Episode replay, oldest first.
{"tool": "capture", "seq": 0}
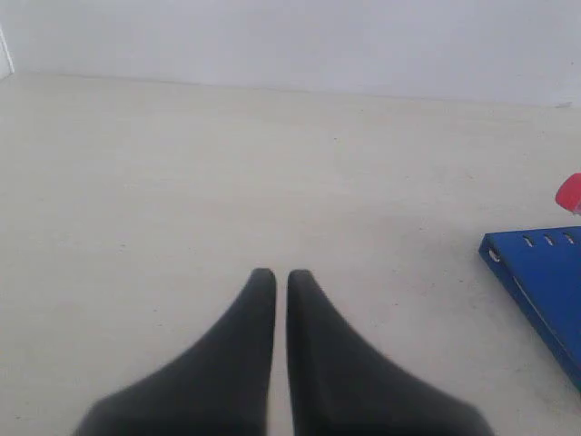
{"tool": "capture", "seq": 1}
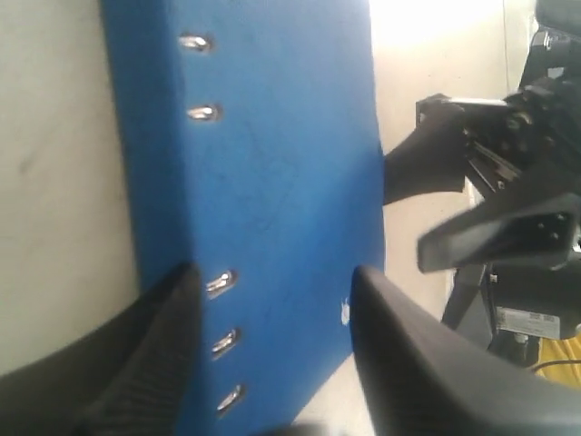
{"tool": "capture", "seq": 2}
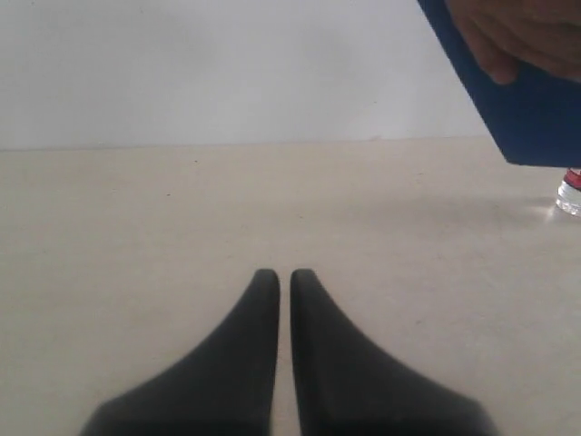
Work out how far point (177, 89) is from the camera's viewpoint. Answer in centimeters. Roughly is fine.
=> 61
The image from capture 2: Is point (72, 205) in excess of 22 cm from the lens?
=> yes
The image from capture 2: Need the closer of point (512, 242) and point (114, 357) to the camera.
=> point (114, 357)
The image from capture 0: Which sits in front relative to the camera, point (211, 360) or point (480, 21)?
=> point (211, 360)
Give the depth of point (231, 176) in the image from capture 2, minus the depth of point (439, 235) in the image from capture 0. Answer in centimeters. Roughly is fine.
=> 19
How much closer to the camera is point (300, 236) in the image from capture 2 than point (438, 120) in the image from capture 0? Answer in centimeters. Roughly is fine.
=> 11
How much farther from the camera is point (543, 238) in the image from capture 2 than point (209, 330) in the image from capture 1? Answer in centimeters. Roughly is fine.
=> 40
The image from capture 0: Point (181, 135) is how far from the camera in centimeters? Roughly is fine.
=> 54
